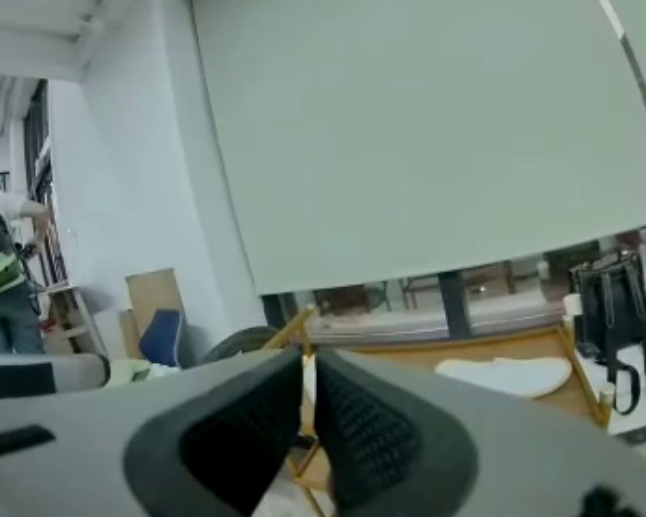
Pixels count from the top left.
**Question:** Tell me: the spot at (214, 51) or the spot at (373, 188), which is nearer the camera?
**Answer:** Closer: the spot at (373, 188)

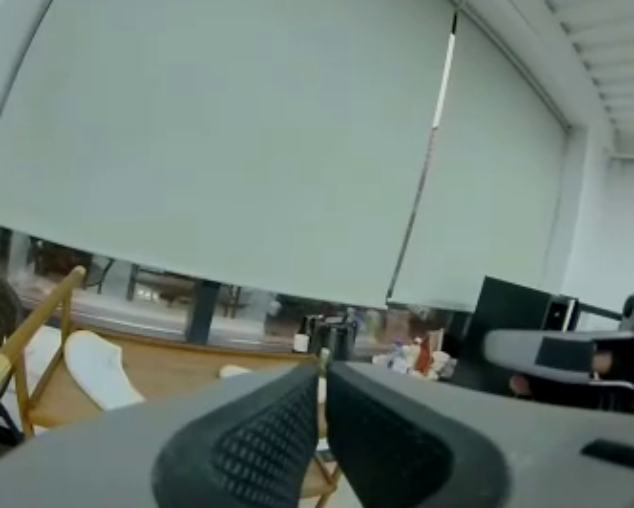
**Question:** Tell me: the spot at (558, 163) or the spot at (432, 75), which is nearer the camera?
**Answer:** Closer: the spot at (432, 75)

